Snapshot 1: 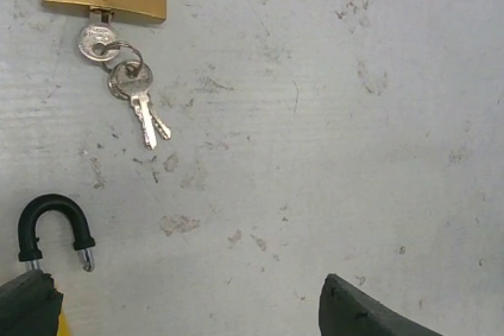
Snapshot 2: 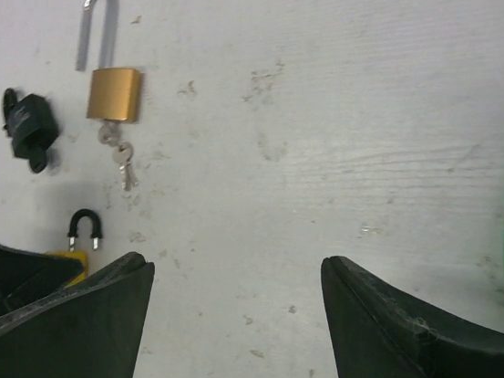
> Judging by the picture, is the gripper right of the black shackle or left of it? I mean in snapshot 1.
Right
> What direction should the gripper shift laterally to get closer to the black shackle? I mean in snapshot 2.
Left
